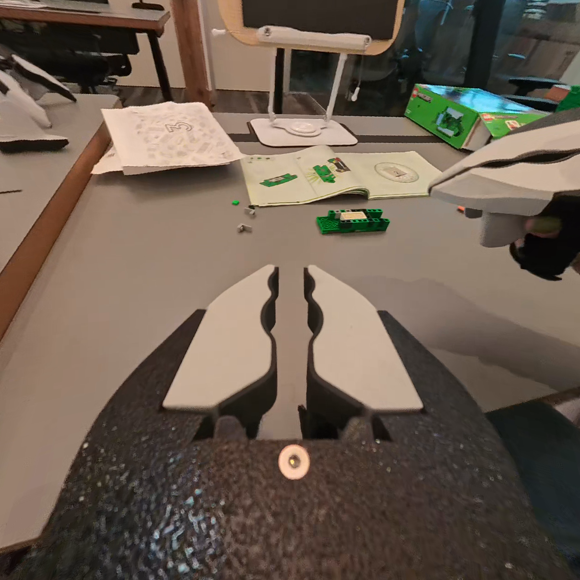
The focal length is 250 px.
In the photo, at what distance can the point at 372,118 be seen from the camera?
2.344ft

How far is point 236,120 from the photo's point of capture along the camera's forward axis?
61.0 cm

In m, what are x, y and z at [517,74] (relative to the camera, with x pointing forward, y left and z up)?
(2.949, -2.716, 2.566)

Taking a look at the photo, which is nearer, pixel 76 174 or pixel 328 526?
pixel 328 526

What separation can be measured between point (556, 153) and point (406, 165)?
0.42 meters

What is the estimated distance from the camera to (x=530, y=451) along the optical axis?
27.6 centimetres

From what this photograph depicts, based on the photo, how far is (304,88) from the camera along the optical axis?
3.49 metres

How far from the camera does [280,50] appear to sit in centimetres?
127.4

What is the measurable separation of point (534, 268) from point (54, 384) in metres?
0.37

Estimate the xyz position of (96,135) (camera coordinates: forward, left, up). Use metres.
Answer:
(0.427, 0.328, 0.263)

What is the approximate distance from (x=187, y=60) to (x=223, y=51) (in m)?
1.46

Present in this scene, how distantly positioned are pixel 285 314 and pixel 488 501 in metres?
0.21

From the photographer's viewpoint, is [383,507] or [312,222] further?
[312,222]

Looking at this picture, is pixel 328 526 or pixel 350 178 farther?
pixel 350 178

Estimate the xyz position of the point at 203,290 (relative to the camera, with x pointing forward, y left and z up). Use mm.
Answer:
(265, 90, 0)

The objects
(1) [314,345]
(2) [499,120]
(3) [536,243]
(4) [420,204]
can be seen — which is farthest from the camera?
(2) [499,120]

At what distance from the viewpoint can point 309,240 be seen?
33.3 centimetres

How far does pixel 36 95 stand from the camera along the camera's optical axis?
0.48 metres

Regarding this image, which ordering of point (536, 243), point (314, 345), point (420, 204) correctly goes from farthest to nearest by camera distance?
point (420, 204)
point (536, 243)
point (314, 345)

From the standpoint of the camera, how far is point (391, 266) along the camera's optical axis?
0.31 meters

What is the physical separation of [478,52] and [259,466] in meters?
1.52

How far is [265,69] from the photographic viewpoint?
10.407ft

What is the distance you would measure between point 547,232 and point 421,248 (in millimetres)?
196
